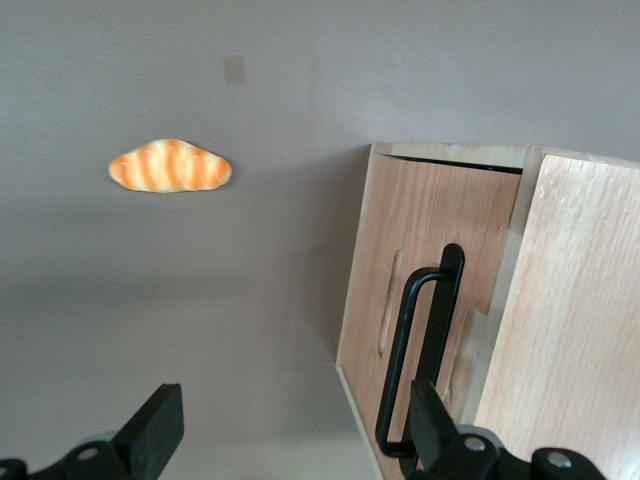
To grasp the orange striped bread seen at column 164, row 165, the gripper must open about 6.0 centimetres.
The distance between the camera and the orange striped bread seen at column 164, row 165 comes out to 44.7 centimetres.
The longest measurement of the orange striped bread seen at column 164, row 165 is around 13.7 centimetres.
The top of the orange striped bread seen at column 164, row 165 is 3.7 centimetres above the table.
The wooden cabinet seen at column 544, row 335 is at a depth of 24.0 centimetres.
